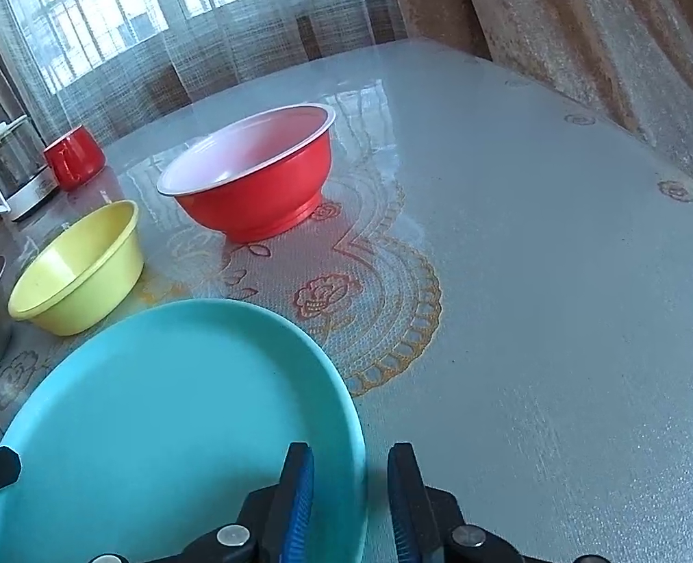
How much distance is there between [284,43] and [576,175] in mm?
928

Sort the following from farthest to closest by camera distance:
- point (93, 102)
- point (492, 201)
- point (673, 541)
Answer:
point (93, 102)
point (492, 201)
point (673, 541)

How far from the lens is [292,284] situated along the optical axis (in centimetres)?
21.1

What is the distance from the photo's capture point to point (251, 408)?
15.5 centimetres

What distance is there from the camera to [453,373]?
0.483 feet

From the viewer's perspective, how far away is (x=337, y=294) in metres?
0.196

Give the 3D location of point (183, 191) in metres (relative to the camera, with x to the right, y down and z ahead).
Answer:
(-0.086, -0.050, 0.210)

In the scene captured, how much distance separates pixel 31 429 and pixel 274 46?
3.292 ft

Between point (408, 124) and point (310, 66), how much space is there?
0.435 metres

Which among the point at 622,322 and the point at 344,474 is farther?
the point at 622,322

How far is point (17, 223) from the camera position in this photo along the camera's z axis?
599mm

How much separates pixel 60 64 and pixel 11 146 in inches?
20.03

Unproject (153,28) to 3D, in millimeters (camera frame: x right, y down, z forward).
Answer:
(-510, -703, 901)

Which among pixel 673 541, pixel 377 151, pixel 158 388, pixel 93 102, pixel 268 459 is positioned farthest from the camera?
pixel 93 102

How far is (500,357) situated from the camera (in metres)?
0.147

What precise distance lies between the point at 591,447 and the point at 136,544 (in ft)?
0.543

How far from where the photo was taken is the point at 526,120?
0.304m

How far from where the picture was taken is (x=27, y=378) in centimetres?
22.2

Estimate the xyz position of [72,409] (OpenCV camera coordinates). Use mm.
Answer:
(-145, 62, 180)

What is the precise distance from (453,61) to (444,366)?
0.497 m

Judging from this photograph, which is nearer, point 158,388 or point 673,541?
point 673,541

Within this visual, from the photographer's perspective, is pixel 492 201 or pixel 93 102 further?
pixel 93 102

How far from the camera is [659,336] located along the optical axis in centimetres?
13.2
